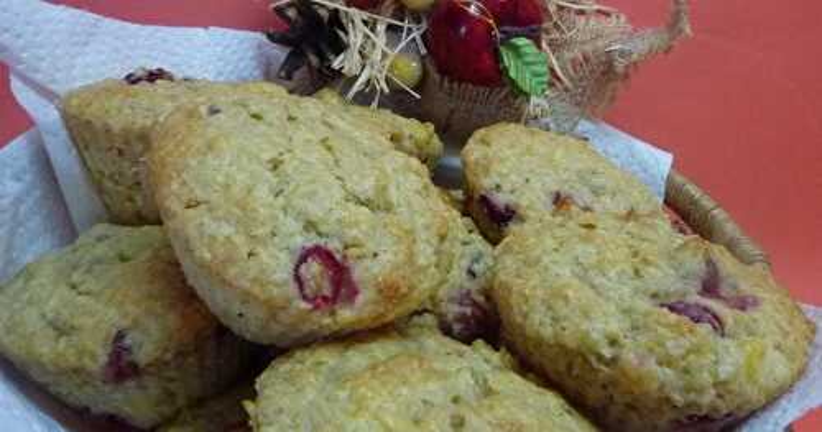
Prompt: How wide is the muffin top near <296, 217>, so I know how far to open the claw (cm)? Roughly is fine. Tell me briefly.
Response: That'd be about 7 cm.

